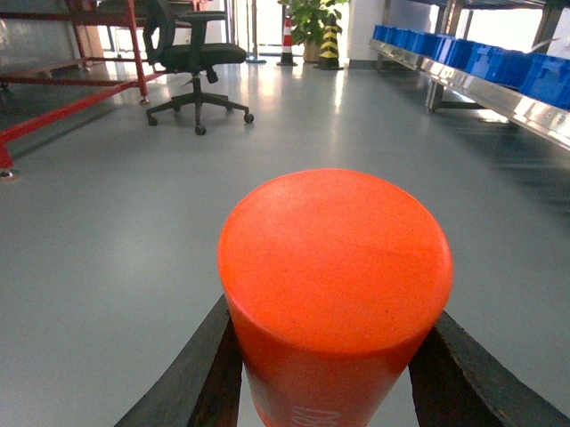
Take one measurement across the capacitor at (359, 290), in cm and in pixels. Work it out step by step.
Physical size ≈ 4.2 cm
Edge pixels: (233, 325), (452, 266)
Size in the image = √((452 - 233)² + (325 - 266)²) = 227 px
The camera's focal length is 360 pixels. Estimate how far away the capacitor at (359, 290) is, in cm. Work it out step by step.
Depth = focal length × physical size / size in the image = 360 × 4.2 / 227 = 6.7 cm
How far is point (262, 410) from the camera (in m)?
0.10
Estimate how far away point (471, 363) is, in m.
0.07
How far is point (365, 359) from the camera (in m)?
0.06
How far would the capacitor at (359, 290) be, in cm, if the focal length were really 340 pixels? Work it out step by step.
Depth = focal length × physical size / size in the image = 340 × 4.2 / 227 = 6.3 cm
